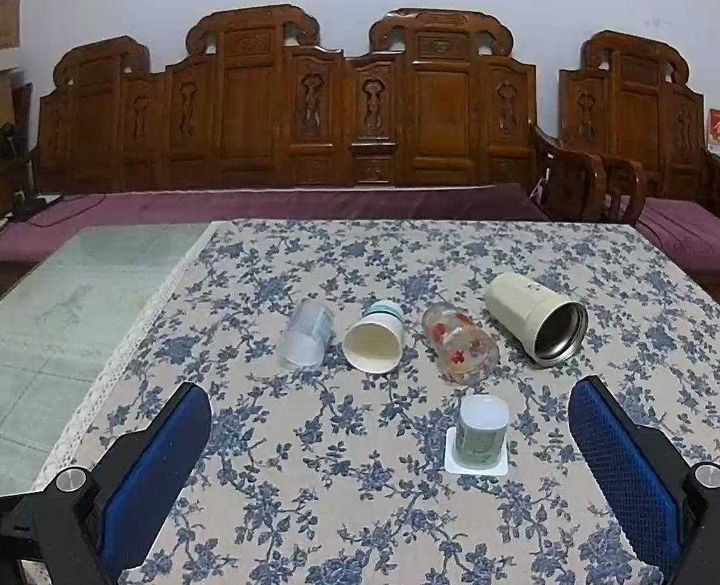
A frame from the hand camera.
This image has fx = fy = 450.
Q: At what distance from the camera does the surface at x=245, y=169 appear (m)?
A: It's about 1.583 m away.
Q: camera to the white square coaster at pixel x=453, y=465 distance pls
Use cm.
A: Maybe 41.1 cm.
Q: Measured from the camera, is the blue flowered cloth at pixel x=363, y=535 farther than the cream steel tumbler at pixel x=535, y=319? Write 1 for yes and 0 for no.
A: 0
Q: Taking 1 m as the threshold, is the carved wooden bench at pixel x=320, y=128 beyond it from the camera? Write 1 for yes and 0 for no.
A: 1
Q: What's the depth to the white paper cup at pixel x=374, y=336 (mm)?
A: Roughly 524 mm.
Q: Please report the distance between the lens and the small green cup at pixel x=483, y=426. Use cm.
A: Its depth is about 37.9 cm.
